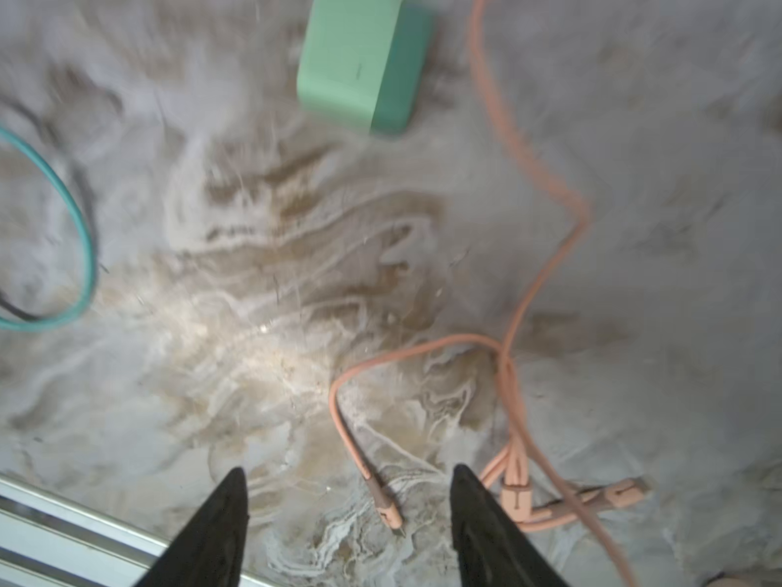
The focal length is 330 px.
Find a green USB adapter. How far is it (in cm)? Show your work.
Position in the image: (357, 63)
Opposite edges: (303, 45), (421, 73)
Apparent size = √((421 - 303)² + (73 - 45)²) = 121 px
Actual size ≈ 4.5 cm
Depth = focal length × actual size / apparent size = 330 × 4.5 / 121 = 12.3 cm
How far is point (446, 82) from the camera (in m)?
0.150
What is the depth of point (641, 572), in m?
0.201
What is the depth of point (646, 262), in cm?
16.8
